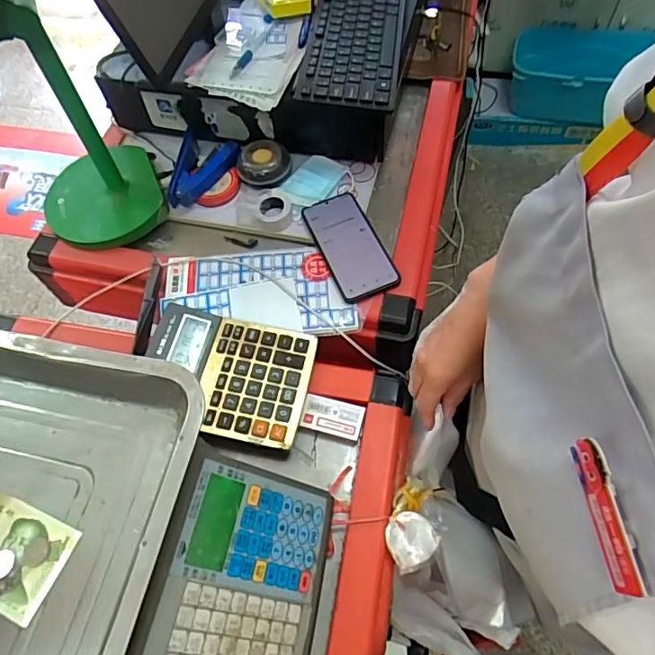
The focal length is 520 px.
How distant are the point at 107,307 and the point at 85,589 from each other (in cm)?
48.9

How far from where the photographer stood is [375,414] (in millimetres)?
578

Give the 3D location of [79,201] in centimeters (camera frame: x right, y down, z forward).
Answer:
(-35.0, -17.9, 72.3)

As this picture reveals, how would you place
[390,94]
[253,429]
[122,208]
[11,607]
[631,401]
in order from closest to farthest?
[631,401]
[11,607]
[253,429]
[390,94]
[122,208]

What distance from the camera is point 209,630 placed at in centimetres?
40.6

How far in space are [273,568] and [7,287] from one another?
5.361 ft

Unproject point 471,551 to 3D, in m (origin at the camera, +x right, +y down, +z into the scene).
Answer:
(0.166, 0.256, 0.608)

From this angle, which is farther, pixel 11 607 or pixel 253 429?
pixel 253 429

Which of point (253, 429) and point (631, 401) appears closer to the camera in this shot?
point (631, 401)

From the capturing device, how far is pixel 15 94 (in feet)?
6.336

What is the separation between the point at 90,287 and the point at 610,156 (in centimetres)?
66.0

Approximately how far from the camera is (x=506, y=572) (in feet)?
2.040

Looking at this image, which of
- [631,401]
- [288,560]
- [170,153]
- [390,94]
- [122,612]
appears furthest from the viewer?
[170,153]

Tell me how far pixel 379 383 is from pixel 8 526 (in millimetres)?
364

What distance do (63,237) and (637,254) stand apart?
2.262 ft

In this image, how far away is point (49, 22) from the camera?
1914mm

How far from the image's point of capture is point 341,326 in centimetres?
63.5

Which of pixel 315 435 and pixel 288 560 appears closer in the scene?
pixel 288 560

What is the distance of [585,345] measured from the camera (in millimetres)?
287

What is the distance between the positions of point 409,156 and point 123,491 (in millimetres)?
608

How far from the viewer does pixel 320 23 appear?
0.685 metres

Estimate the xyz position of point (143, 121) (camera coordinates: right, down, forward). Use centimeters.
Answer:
(-28.1, -31.5, 77.5)

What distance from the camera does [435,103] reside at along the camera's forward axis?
0.810 metres
